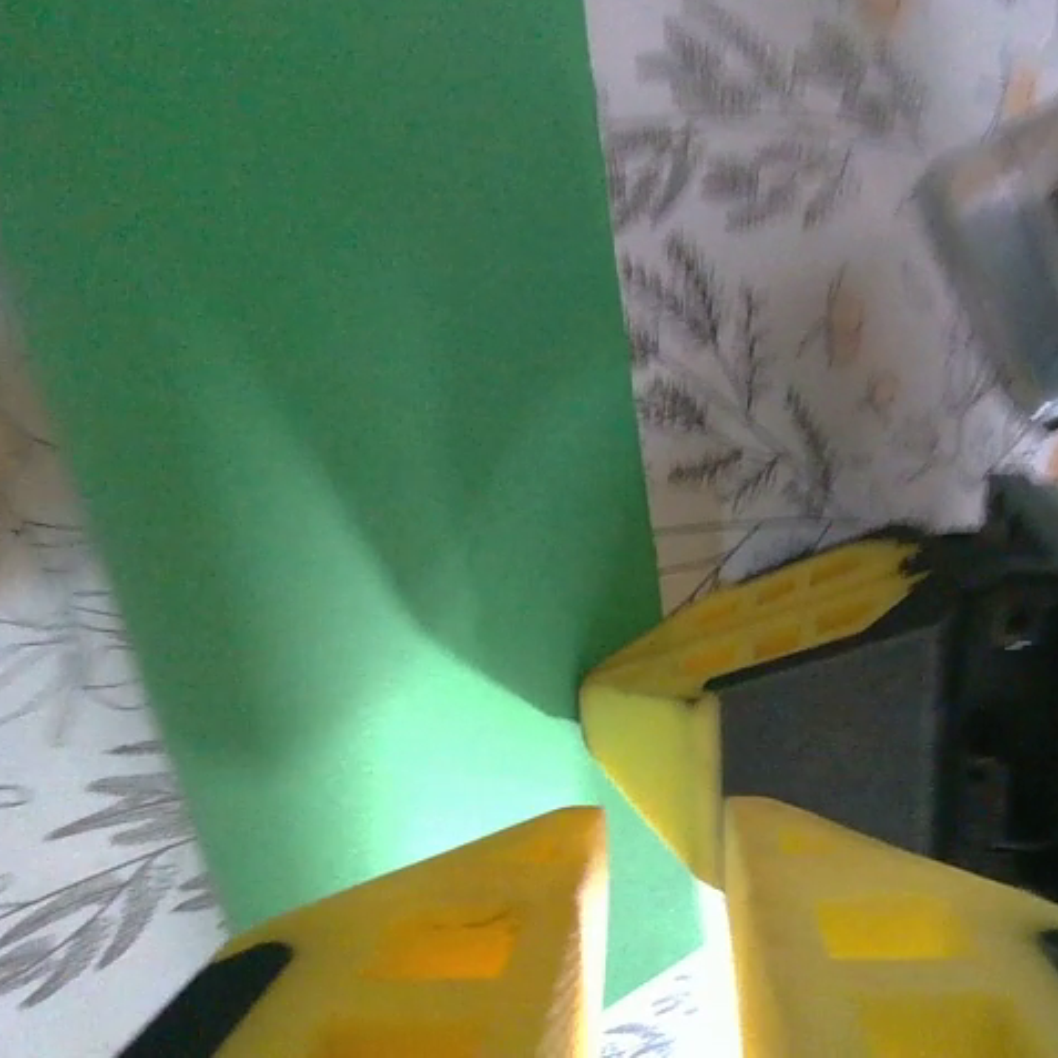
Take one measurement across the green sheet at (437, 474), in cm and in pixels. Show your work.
Real span ≈ 8.4 cm
Edges: (91, 520), (636, 448)
Apparent span = sqrt((636 - 91)^2 + (520 - 448)^2) = 550 px
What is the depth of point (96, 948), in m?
0.125
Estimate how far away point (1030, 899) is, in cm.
6.8
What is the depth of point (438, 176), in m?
0.125
